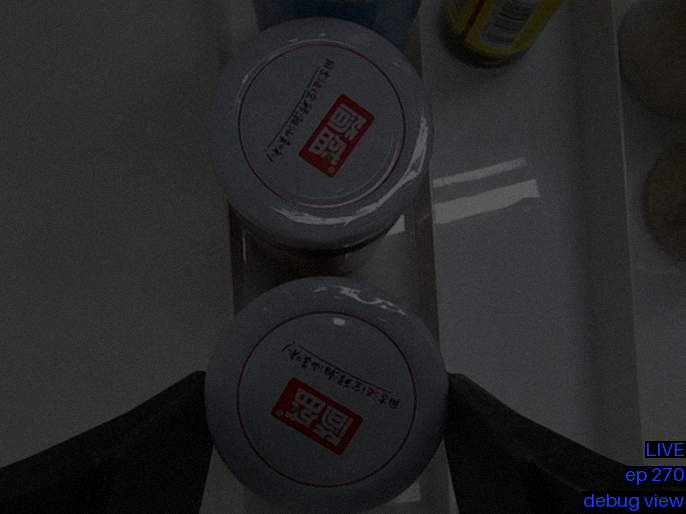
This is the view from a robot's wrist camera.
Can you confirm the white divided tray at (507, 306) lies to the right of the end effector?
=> Yes
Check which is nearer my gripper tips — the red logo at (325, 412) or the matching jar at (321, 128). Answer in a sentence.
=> Considering the red logo at (325, 412) and the matching jar at (321, 128), the one nearest the gripper tips turns out to be the red logo.
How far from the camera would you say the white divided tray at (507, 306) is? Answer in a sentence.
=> The z-distance from the camera to the white divided tray at (507, 306) is 9.4 in.
